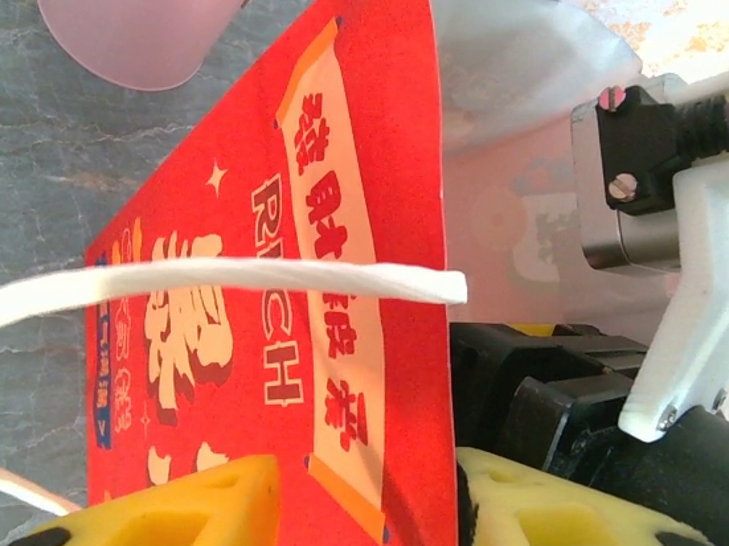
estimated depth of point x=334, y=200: 9.4 centimetres.
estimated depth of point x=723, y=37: 60.4 centimetres.
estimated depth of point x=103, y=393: 25.0 centimetres.
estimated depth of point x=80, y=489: 27.1 centimetres.
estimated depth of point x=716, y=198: 10.4 centimetres.
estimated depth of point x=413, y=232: 7.7 centimetres.
